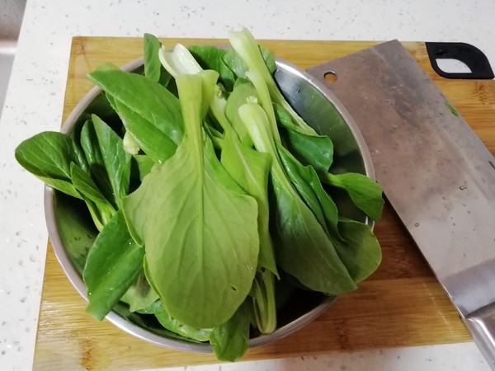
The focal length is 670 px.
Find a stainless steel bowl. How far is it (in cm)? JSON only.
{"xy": [299, 301], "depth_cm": 48.7}
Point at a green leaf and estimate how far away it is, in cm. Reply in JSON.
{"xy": [195, 226], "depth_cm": 41.2}
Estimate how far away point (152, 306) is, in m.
0.452
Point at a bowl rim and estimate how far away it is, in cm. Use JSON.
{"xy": [175, 341], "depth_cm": 44.9}
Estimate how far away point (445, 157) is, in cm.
60.6
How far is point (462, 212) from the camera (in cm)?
57.9
